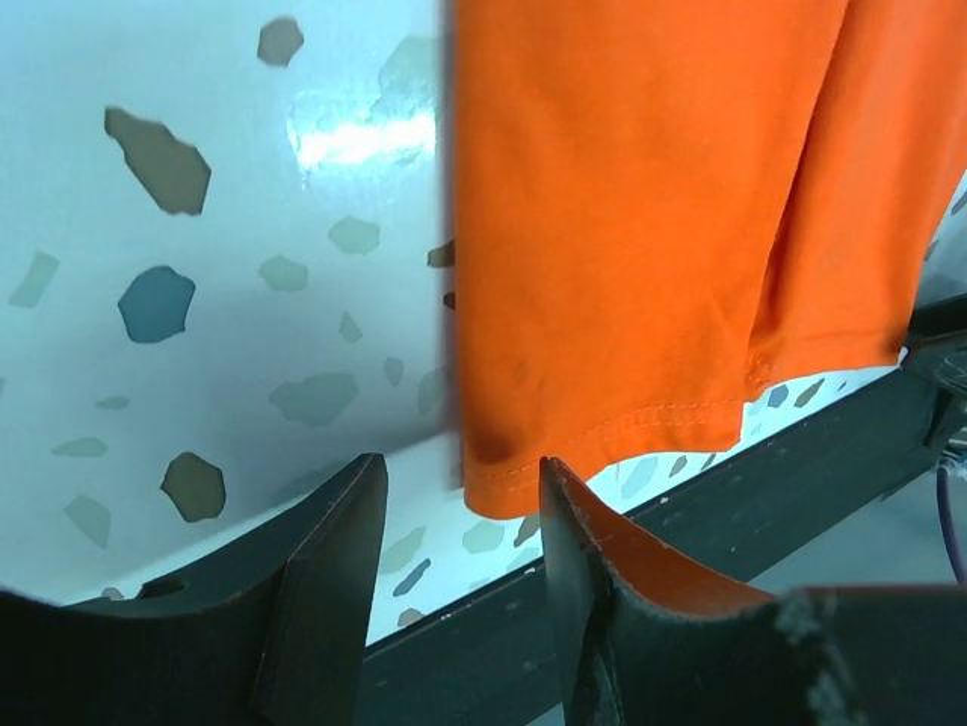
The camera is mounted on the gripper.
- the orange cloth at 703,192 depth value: 6.1 inches
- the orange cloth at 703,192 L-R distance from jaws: 2.5 inches to the right
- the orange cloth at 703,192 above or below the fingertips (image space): above
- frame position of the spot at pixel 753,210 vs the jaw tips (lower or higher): higher
